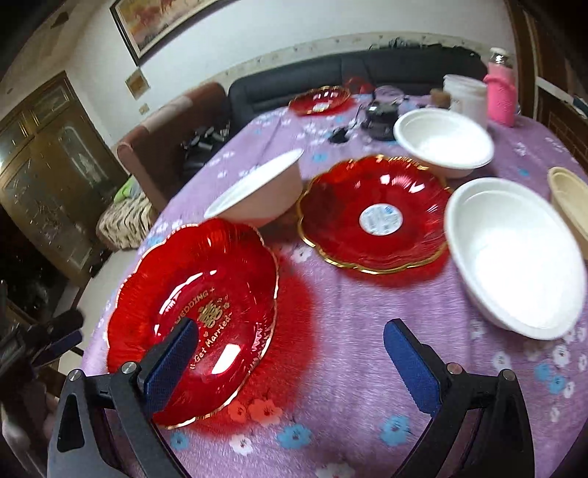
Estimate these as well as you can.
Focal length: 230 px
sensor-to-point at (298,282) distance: 20.0 centimeters
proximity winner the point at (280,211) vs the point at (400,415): The point at (400,415)
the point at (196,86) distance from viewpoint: 142.3 centimeters
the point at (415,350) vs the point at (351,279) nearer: The point at (415,350)
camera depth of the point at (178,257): 23.2 centimeters
